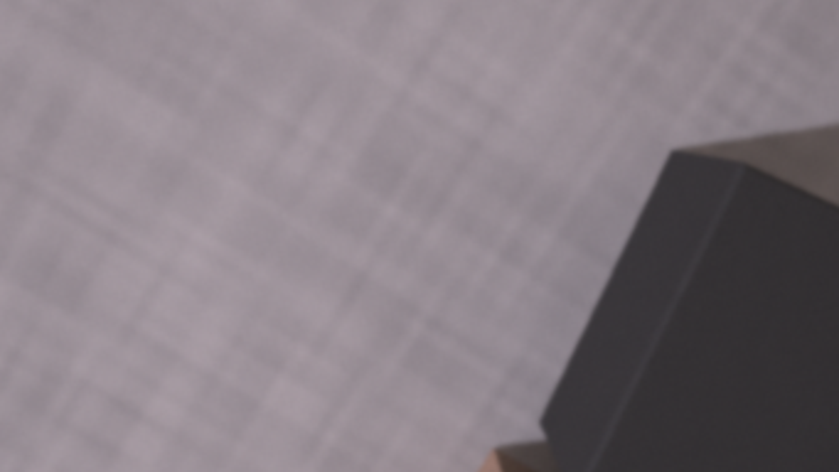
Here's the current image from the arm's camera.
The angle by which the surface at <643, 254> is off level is 90 deg.
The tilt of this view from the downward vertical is 7 deg.
